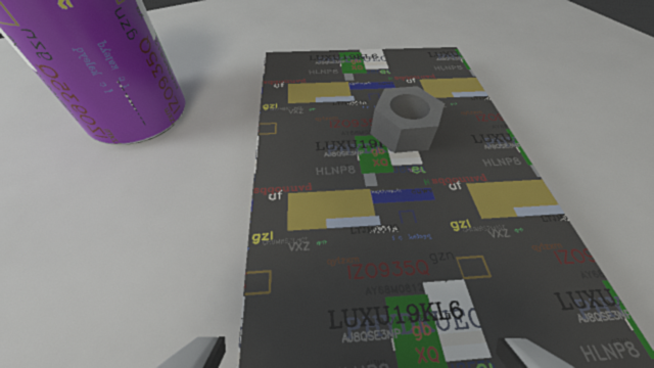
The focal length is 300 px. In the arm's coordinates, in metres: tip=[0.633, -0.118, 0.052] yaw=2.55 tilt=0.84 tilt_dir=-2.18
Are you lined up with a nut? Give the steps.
Nut: at (402, 129)
Where the gripper would land if it went straight down: (352, 357)
Gap right in the picture ≈ 0.033 m
Gap up in the picture ≈ 0.111 m
Picture right, in the arm's axes = (cos(yaw), sin(yaw)) = (cos(2.55), sin(2.55)) = (-0.830, 0.558)
Picture up, in the arm's axes = (-sin(yaw), cos(yaw)) = (-0.558, -0.830)
Move = gap right · picture right + gap up · picture up = 0.033 · (-0.830, 0.558) + 0.111 · (-0.558, -0.830) = (-0.089, -0.074) m
Goal = tip + move = (0.633, -0.118) + (-0.089, -0.074) = (0.544, -0.192) m
Length of the move = √((-0.089)² + (-0.074)²) = 0.116 m
Lined up (within 0.02 m)? 0.116 ≥ 0.02, so no
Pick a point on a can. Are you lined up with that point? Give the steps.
Can: at (98, 64)
Where the gripper would land if it went straight down: (352, 357)
Gap right in the picture ≈ -0.141 m
Gap up in the picture ≈ 0.139 m
Picture right, in the arm's axes = (cos(yaw), sin(yaw)) = (cos(2.55), sin(2.55)) = (-0.830, 0.558)
Picture up, in the arm's axes = (-sin(yaw), cos(yaw)) = (-0.558, -0.830)
Move = gap right · picture right + gap up · picture up = -0.141 · (-0.830, 0.558) + 0.139 · (-0.558, -0.830) = (0.039, -0.194) m
Goal = tip + move = (0.633, -0.118) + (0.039, -0.194) = (0.672, -0.312) m
Length of the move = √(0.039² + (-0.194)²) = 0.198 m
Lined up (within 0.02 m)? 0.198 ≥ 0.02, so no
